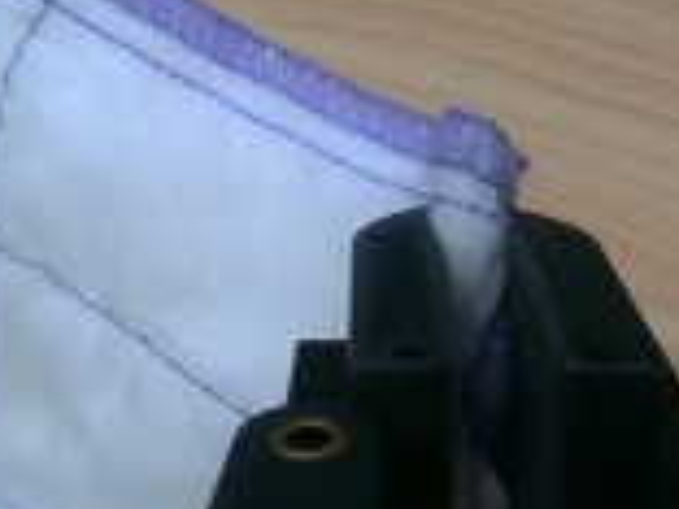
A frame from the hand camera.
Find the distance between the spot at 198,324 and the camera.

Approximately 10 centimeters

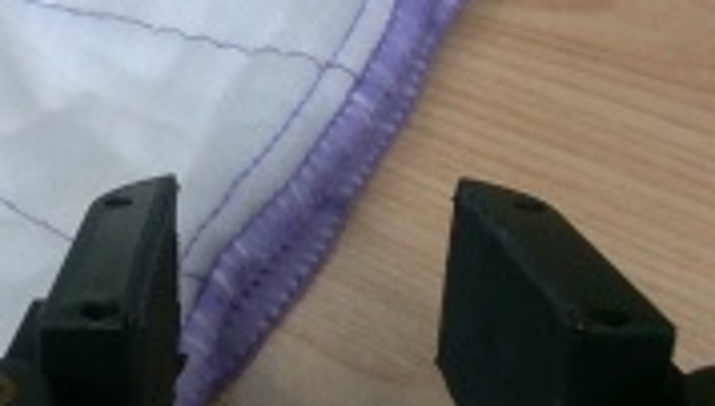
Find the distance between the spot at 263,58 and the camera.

Approximately 17 centimeters

